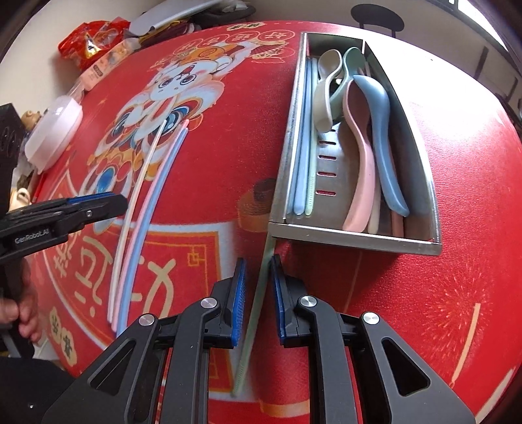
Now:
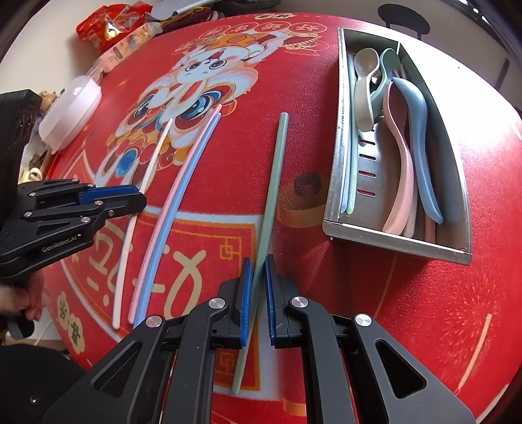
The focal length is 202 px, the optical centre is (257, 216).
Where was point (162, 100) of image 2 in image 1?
[136, 118]
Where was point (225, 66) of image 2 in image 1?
[194, 80]
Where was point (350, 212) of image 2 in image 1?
[308, 213]
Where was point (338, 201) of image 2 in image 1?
[283, 202]
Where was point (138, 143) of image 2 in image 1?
[115, 162]
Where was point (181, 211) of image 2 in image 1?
[153, 224]
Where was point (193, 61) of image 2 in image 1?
[166, 77]
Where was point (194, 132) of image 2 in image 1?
[164, 148]
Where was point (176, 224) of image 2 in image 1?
[148, 236]
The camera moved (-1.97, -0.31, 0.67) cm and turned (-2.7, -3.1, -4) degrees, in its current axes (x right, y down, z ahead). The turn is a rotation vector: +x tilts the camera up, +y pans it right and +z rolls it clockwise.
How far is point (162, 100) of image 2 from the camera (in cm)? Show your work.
In image 1: (136, 118)
Lens distortion: too large to triangulate
Depth ≈ 23.1 cm
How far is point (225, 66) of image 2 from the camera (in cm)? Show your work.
In image 1: (194, 80)
Lens distortion: too large to triangulate
Depth ≈ 22.8 cm
